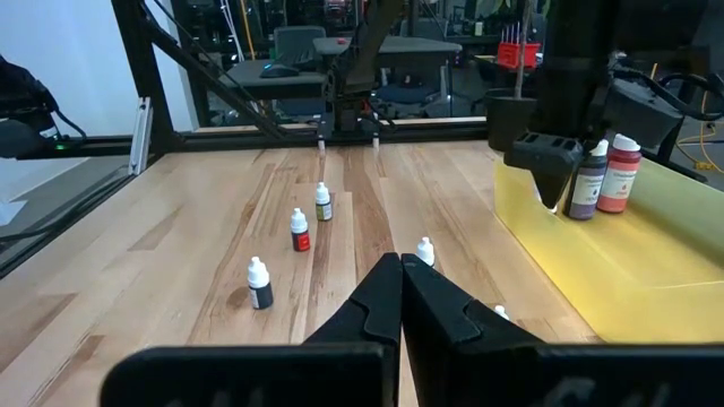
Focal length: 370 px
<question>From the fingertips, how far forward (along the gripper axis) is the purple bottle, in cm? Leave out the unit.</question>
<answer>31.6</answer>
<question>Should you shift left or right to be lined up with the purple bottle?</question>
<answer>right</answer>
